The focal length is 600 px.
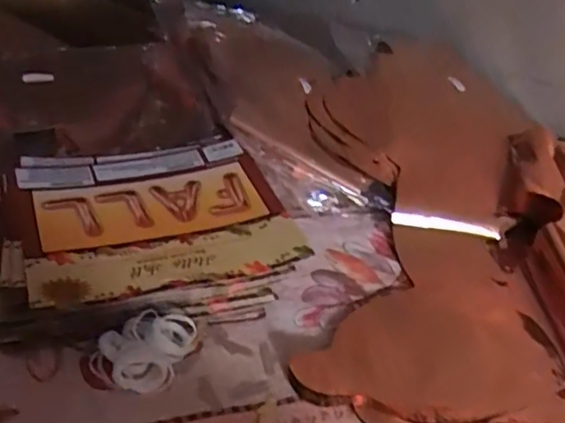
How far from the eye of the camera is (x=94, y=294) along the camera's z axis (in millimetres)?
382

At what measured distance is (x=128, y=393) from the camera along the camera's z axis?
0.378 m

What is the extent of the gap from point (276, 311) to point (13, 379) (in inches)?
7.25

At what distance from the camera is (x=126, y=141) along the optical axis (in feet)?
1.863

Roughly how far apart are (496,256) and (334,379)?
21.9 centimetres

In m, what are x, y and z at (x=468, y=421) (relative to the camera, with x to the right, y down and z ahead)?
(0.122, 0.138, 0.400)

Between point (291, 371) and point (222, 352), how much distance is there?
0.054 metres

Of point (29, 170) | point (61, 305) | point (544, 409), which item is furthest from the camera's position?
point (29, 170)

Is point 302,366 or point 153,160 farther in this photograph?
point 153,160

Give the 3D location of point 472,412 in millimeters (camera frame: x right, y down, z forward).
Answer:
(126, 134, 405)

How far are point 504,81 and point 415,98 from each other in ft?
0.482

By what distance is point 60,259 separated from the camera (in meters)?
0.399

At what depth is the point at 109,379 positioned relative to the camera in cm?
37.9

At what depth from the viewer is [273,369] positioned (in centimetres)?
41.6

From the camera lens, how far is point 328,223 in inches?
21.43

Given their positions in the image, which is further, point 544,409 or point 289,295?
point 289,295

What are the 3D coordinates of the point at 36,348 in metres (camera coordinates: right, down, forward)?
(-0.161, 0.090, 0.391)

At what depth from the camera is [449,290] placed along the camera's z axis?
0.497 meters

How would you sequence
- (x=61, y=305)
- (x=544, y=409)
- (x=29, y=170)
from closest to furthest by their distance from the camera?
1. (x=61, y=305)
2. (x=544, y=409)
3. (x=29, y=170)

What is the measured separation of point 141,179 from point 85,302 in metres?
0.137

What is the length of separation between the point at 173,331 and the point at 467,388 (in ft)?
0.676

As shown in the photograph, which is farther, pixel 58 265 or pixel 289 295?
pixel 289 295

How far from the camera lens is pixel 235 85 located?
2.172ft
